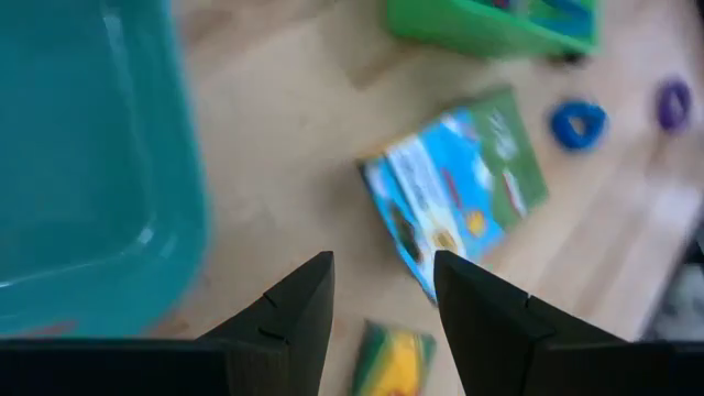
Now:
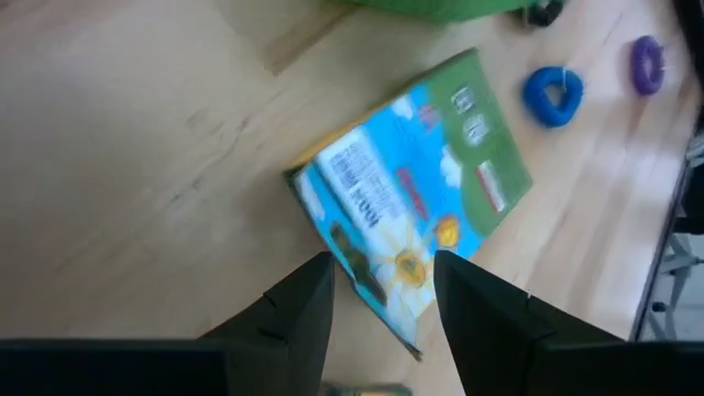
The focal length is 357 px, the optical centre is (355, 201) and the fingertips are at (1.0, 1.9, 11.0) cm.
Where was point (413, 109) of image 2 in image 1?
[458, 126]
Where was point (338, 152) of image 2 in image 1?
[402, 150]
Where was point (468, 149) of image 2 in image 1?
[498, 161]
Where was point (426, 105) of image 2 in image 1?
[469, 124]
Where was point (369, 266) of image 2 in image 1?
[414, 235]
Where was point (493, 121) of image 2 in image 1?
[520, 142]
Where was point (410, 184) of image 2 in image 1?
[451, 181]
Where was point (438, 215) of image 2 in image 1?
[469, 208]
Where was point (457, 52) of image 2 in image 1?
[496, 88]
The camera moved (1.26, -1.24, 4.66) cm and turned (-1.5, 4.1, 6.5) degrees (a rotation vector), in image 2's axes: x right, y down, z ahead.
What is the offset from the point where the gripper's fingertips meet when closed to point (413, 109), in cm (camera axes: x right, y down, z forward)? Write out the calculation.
In image 1: (458, 126)
Lens distortion: small
Without the rotation = (458, 126) rotated by (1.5, -4.1, -6.5) degrees = (422, 108)
Parallax in x = 422 - 413 = 9 px, too small to triangulate
Estimated depth ~ 13.3 cm
Right of the camera = (x - centre x) * depth / focal length = (413 - 355) * 13.3 / 357 = 2.2 cm
Down from the camera = (y - centre y) * depth / focal length = (109 - 201) * 13.3 / 357 = -3.4 cm
From the fingertips = (right, down, depth) - fingertips = (2.2, -3.4, 13.3) - (1.0, 1.9, 11.0) = (1.2, -5.3, 2.3) cm
Would the fingertips close on that exact spot? no
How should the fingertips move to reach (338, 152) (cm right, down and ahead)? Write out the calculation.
In image 1: (402, 150)
Lens distortion: small
Without the rotation = (402, 150) rotated by (1.5, -4.1, -6.5) degrees = (370, 137)
Parallax in x = 370 - 338 = 32 px
Pixels from centre = 370 - 355 = 15 px
Depth = (focal length * move right - pixels from centre * move ahead) / parallax = (357 * 1.26 - 15 * 4.66) / 32 = (449.82 - 69.9) / 32 = 379.92 / 32 = 11.9 cm
Right of the camera = (x - centre x) * depth / focal length = (338 - 355) * 11.9 / 357 = -0.6 cm
Down from the camera = (y - centre y) * depth / focal length = (152 - 201) * 11.9 / 357 = -1.6 cm
From the fingertips = (right, down, depth) - fingertips = (-0.6, -1.6, 11.9) - (1.0, 1.9, 11.0) = (-1.6, -3.5, 0.9) cm
Would the fingertips close on that exact spot? no
